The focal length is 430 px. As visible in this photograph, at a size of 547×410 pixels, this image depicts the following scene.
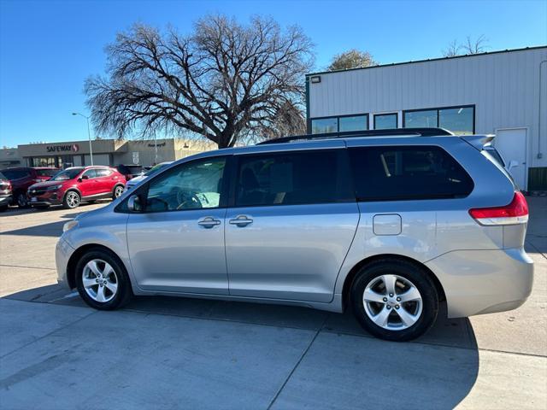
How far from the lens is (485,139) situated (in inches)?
147

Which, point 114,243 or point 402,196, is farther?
point 114,243

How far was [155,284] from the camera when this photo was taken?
15.0 feet

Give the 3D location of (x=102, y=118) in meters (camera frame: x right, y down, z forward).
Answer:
(-13.14, -6.65, 32.66)

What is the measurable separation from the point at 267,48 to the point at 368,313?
3162cm

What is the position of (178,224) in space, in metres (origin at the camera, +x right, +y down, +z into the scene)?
(-0.97, 0.20, 4.36)

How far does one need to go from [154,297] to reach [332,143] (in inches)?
118

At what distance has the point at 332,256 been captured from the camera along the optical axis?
3.81m

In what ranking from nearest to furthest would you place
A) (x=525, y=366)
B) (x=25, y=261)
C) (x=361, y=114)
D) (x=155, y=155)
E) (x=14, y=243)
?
(x=525, y=366)
(x=25, y=261)
(x=14, y=243)
(x=361, y=114)
(x=155, y=155)

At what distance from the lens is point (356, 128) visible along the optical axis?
16.6 metres

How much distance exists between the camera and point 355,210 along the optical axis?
3.74m

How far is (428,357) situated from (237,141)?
1249 inches

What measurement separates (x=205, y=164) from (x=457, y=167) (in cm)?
243

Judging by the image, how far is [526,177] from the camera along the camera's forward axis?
48.7 feet

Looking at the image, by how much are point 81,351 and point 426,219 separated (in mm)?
3248

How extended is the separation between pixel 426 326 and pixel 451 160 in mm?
1454

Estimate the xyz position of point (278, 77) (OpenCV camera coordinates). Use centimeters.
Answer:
(36, -974, 3247)

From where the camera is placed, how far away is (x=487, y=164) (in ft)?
11.7

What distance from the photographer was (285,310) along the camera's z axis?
4723 millimetres

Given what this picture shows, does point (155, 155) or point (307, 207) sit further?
point (155, 155)

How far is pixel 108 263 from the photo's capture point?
4750mm

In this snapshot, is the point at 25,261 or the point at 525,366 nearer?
the point at 525,366

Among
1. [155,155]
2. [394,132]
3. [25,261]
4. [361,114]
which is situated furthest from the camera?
[155,155]
